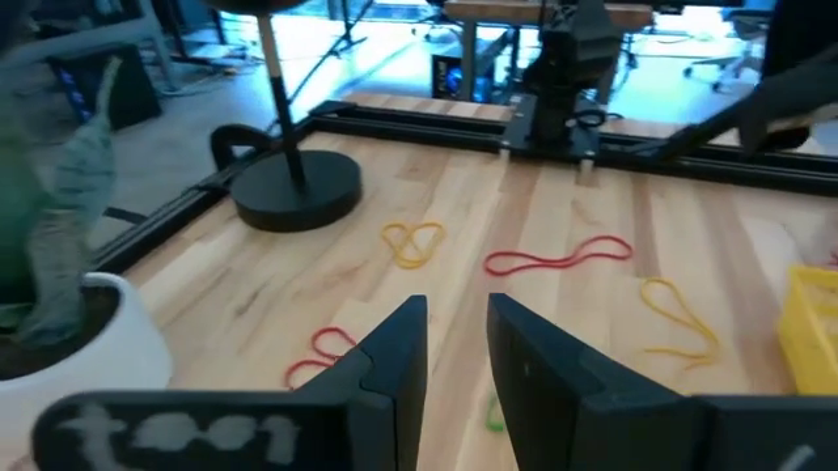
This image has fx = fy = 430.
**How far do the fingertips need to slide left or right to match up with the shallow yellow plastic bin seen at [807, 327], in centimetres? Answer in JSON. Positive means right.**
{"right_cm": 24.6}

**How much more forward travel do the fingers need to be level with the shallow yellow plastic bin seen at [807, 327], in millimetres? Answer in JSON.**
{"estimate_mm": 147}

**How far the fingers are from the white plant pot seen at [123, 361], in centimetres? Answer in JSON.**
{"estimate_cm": 26.2}

